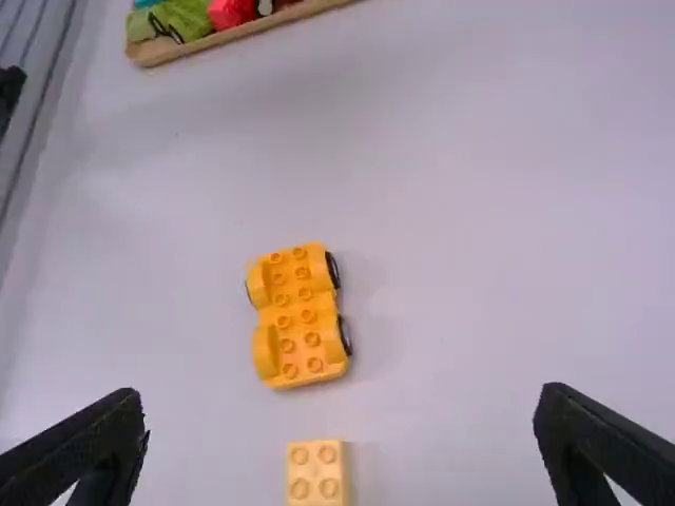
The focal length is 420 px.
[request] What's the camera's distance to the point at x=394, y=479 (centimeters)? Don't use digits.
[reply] twenty-three centimetres
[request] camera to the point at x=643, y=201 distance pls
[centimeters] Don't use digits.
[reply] twenty-eight centimetres
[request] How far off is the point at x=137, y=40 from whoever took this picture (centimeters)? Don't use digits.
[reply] fifty-one centimetres
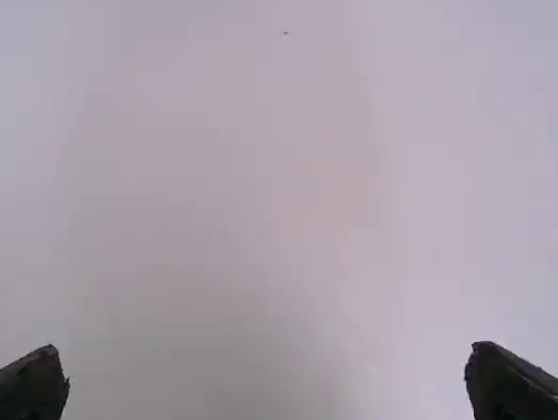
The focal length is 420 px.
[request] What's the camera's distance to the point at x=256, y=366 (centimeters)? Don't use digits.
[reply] sixteen centimetres
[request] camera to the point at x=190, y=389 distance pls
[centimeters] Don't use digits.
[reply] sixteen centimetres
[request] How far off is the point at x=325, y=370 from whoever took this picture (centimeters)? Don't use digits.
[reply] seventeen centimetres
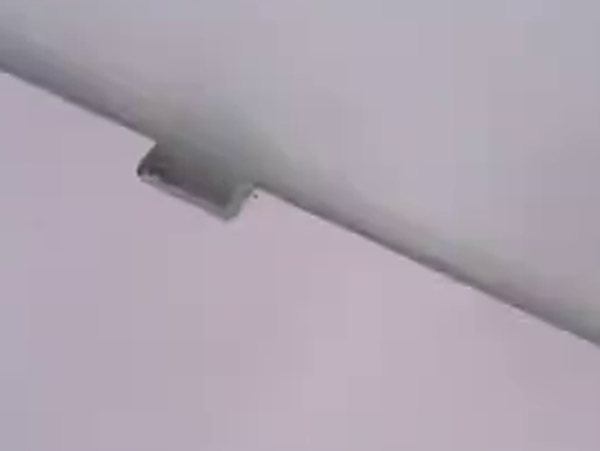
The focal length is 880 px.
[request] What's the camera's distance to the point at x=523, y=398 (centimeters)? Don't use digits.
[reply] forty-seven centimetres
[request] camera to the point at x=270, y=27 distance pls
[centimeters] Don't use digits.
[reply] forty-seven centimetres
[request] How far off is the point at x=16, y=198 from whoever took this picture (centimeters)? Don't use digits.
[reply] forty-nine centimetres
